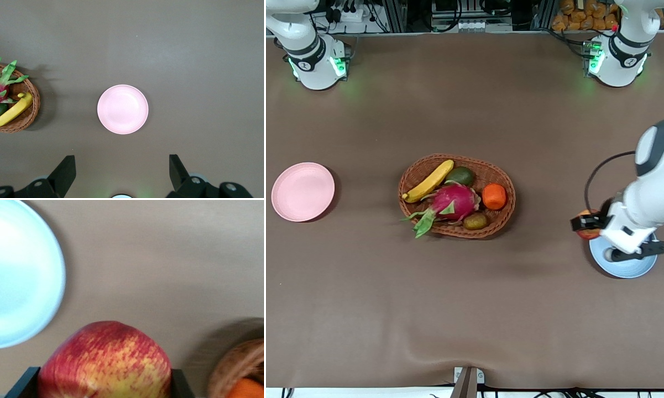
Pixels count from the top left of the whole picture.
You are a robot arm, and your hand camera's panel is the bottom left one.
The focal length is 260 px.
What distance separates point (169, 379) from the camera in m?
0.139

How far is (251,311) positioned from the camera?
0.401m

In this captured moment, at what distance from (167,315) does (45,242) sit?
0.194m

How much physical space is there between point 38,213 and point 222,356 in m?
0.338

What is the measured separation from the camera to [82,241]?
1.096ft

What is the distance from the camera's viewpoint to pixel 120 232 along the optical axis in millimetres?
337

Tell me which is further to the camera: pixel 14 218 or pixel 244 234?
pixel 244 234

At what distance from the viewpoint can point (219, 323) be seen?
1.312ft

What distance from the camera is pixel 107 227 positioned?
33.3cm

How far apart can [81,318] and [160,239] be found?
0.502ft

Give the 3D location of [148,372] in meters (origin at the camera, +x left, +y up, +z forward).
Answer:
(-0.007, -0.034, 0.126)

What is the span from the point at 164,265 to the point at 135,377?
25.5cm

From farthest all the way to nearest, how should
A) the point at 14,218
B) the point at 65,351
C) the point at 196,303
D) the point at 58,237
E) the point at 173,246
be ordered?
the point at 196,303 > the point at 173,246 > the point at 58,237 > the point at 14,218 > the point at 65,351

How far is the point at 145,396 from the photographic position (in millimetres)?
121

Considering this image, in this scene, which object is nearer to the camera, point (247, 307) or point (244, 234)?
point (244, 234)

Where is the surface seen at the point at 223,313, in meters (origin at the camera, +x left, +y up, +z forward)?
(-0.135, -0.021, 0.395)

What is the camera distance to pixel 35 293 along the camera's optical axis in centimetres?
33.7
